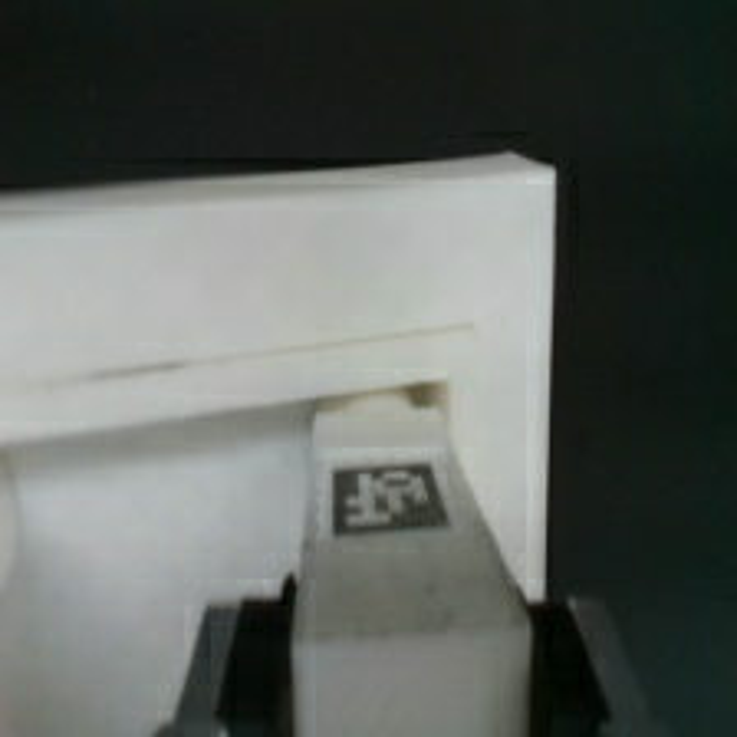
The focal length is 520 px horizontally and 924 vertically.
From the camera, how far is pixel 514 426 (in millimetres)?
137

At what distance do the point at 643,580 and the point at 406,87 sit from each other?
12.9 cm

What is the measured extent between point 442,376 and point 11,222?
0.333ft

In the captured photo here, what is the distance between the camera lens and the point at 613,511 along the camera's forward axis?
179mm

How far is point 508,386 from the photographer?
0.136m

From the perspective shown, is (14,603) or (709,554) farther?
(709,554)

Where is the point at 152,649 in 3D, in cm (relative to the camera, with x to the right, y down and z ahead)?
(-6.8, 5.0, 16.1)

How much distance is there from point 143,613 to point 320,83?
0.341ft

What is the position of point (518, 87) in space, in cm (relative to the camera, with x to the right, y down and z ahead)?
(4.2, -4.5, 15.2)

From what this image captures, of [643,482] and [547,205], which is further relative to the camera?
[643,482]

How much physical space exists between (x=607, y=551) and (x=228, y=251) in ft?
0.457

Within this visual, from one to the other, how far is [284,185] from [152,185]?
3.4cm

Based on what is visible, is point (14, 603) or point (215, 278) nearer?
point (215, 278)

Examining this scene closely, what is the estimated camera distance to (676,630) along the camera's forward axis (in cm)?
19.1

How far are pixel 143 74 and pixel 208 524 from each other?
0.243 feet

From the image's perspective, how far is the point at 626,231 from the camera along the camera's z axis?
164mm

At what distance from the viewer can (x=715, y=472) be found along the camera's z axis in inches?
7.17

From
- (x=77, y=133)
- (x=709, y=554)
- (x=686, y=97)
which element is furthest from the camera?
(x=709, y=554)

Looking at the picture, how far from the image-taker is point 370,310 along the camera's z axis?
12.8 centimetres

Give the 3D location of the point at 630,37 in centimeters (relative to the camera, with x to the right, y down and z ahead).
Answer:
(7.6, -5.4, 15.4)

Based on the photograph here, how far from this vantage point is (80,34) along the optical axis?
135mm

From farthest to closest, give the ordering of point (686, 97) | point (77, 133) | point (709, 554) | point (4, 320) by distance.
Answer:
point (709, 554) → point (686, 97) → point (77, 133) → point (4, 320)

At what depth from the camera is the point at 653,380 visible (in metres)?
0.173
